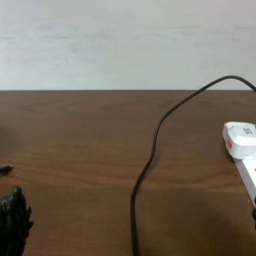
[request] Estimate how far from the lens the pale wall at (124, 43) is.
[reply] 56.3 centimetres
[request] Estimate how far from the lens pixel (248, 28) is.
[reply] 51.4 centimetres
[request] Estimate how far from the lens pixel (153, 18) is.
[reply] 52.7 centimetres
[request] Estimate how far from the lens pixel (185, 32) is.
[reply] 53.5 centimetres
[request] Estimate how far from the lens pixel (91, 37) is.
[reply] 56.5 centimetres
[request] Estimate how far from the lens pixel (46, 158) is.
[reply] 39.7 centimetres
